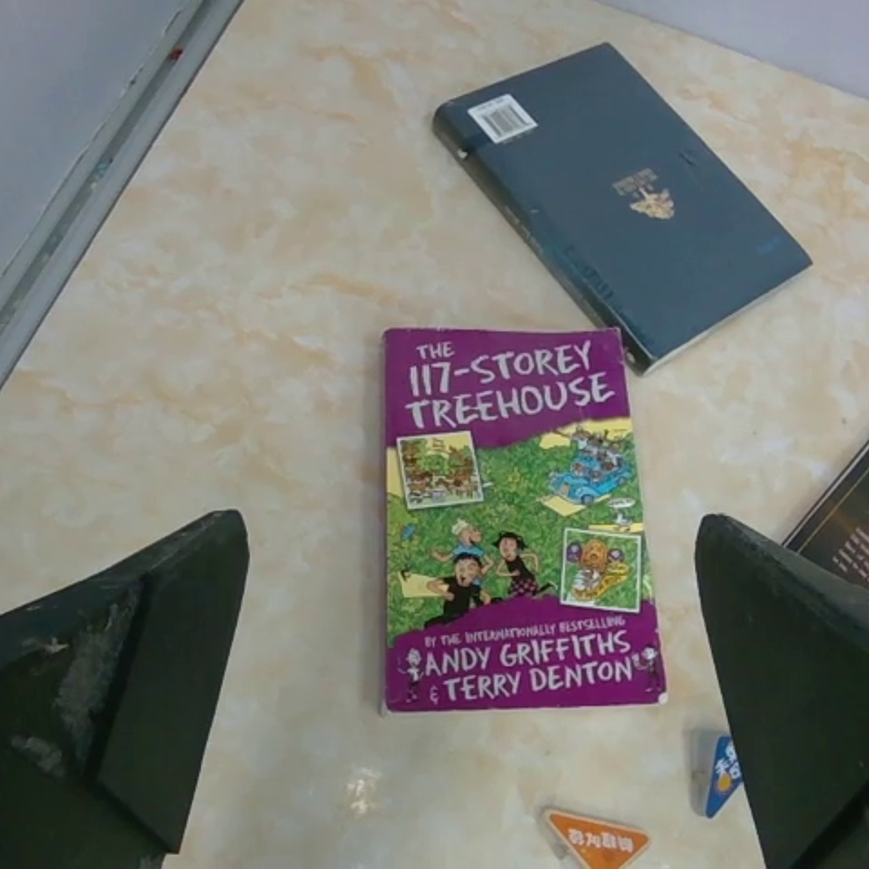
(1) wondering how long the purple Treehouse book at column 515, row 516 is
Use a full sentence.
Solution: At its longest, the purple Treehouse book at column 515, row 516 measures roughly 7.6 inches.
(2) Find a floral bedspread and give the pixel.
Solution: I can't see the floral bedspread here.
